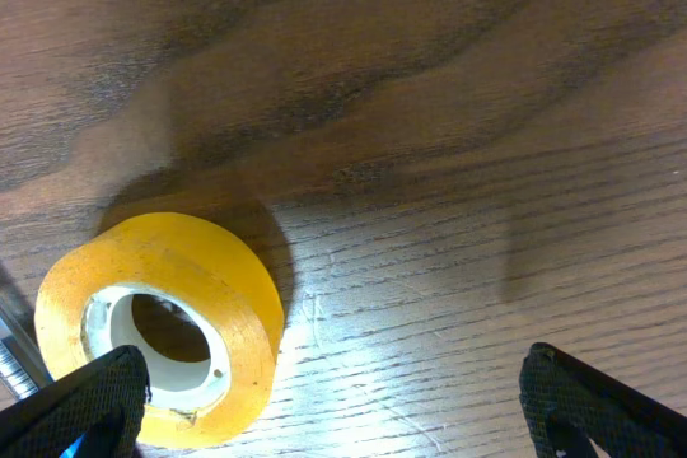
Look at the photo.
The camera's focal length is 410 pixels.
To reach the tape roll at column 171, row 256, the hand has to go left.
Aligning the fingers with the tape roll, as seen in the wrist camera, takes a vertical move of 0.03 metres up.
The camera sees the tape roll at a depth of 0.08 metres.
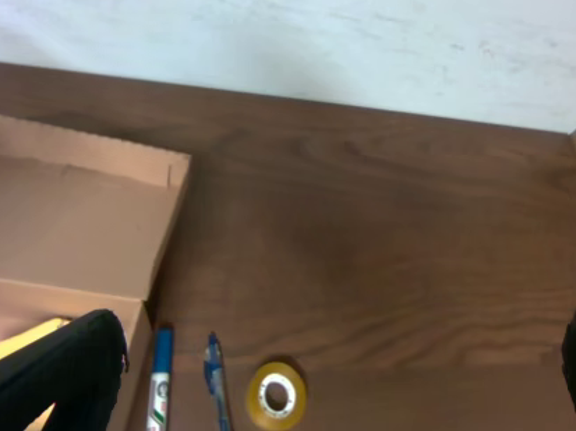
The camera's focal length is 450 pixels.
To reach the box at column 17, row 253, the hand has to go left.
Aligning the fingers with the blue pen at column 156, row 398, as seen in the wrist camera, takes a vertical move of 0.26 metres down.
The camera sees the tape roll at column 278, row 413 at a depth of 0.41 metres.
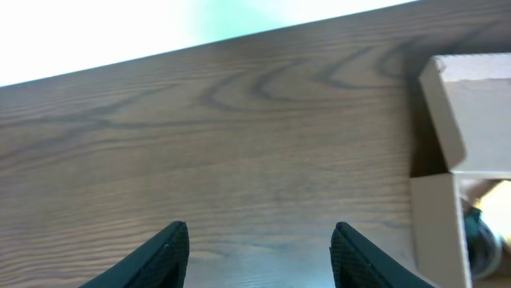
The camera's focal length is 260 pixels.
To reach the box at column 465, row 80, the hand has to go right.
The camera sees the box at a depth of 0.34 metres.
